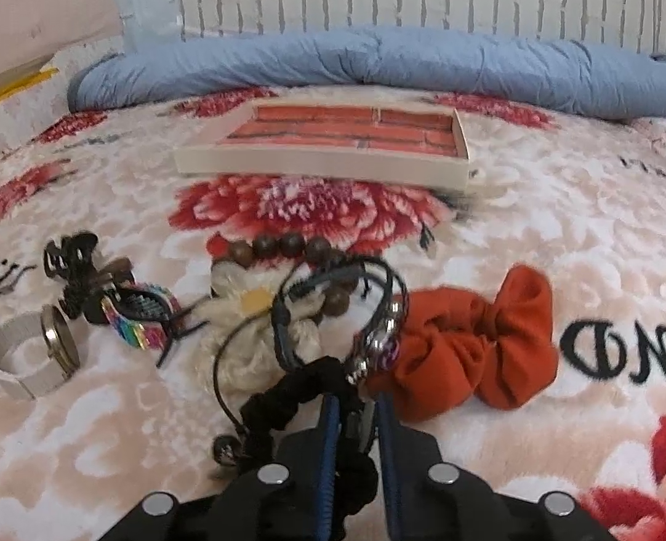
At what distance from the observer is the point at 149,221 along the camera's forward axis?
336mm

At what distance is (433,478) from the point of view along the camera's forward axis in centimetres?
7.0

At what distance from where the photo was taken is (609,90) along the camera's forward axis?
648 mm

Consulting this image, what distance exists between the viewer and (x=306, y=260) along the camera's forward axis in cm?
27.1

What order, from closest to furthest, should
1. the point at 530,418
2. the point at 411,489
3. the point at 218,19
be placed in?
the point at 411,489, the point at 530,418, the point at 218,19

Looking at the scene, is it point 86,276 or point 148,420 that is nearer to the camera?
point 148,420

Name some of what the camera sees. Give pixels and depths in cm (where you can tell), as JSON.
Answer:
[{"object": "black scrunchie", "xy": [287, 402], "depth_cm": 12.9}, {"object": "dark beaded bracelet", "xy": [383, 329]}]

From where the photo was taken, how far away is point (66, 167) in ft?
1.76

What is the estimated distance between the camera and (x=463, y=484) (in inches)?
2.63

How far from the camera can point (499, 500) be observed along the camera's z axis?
0.06 meters

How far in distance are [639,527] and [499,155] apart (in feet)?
1.45

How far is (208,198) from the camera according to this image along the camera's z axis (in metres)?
0.36

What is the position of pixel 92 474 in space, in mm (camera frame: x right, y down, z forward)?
(-113, 90, 130)

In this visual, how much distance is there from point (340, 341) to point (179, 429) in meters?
0.10

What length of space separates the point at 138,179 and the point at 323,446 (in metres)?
0.45

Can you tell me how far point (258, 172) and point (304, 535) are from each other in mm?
382

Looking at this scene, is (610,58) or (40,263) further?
(610,58)

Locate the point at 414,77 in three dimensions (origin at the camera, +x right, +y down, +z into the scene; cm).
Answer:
(18.2, -45.5, 79.1)
